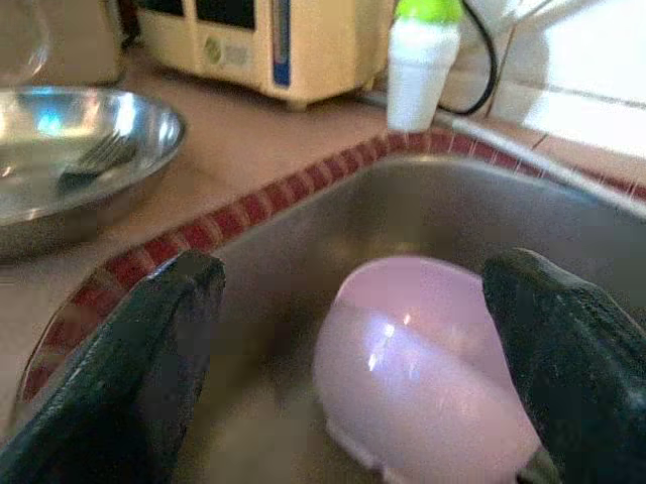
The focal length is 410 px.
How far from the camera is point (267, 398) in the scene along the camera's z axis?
254 millimetres

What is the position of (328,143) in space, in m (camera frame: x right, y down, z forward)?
(0.005, -0.071, 0.308)

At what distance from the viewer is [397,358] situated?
0.618 feet

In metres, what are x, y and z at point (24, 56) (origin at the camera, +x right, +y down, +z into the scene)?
(-0.228, -0.139, 0.308)

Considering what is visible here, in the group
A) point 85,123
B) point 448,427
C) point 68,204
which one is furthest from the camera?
point 85,123

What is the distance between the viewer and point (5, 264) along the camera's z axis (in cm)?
17.3

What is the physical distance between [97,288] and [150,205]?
67mm

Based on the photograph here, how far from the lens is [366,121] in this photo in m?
0.349

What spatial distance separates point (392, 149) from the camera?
0.320 meters

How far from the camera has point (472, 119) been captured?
365 mm

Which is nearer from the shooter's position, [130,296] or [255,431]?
[130,296]

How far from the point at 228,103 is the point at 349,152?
13.3cm

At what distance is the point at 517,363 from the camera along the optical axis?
0.083m

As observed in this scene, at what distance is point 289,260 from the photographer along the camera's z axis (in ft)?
0.847

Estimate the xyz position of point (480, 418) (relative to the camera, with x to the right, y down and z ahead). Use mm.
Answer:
(75, 86, 189)

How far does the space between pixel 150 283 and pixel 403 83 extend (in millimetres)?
286

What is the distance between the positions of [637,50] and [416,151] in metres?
0.179

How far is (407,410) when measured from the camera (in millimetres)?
190

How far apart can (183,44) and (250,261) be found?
24.5 centimetres

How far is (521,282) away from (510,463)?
14.5 centimetres

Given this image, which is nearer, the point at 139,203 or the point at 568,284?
the point at 568,284

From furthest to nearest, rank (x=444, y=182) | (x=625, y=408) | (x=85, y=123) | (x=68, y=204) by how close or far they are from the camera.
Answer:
(x=444, y=182) → (x=85, y=123) → (x=68, y=204) → (x=625, y=408)

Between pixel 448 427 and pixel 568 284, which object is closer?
pixel 568 284
